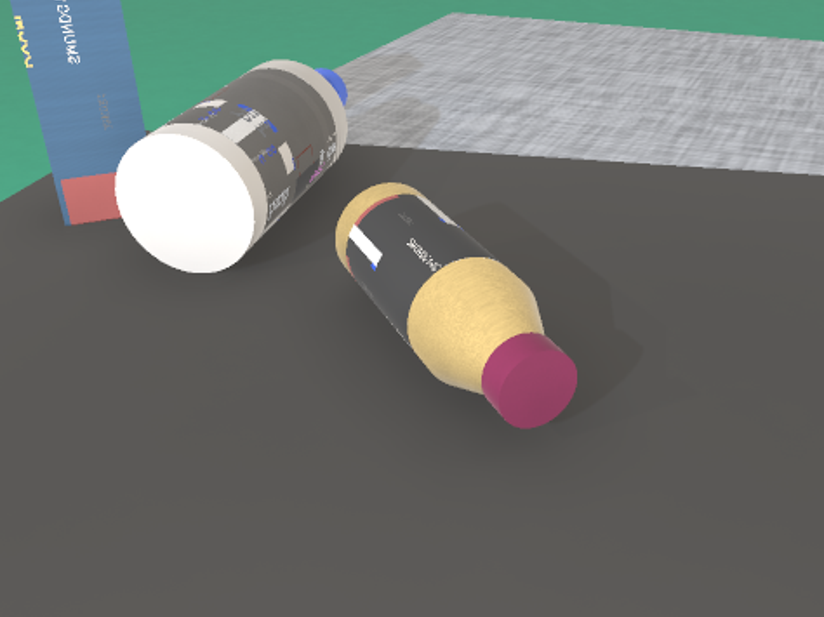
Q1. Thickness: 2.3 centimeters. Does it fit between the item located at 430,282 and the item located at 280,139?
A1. Yes

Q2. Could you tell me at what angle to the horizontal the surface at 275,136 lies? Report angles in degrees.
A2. Approximately 55 degrees

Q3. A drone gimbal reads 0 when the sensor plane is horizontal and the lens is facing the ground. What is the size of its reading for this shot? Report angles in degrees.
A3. Approximately 61 degrees

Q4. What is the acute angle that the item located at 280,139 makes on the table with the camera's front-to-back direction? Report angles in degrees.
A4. Approximately 17 degrees

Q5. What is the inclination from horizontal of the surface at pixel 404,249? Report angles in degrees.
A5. Approximately 35 degrees

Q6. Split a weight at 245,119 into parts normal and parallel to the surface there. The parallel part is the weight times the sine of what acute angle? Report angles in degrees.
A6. Approximately 30 degrees

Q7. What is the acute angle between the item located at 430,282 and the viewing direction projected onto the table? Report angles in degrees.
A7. Approximately 21 degrees

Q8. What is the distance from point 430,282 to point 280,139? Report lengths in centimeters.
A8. Approximately 15.4 centimeters

